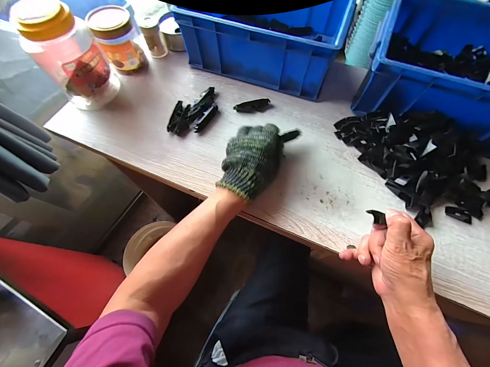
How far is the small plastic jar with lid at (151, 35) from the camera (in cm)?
52.7
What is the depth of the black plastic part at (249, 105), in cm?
46.9
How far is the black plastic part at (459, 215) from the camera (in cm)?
36.9
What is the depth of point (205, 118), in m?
0.452
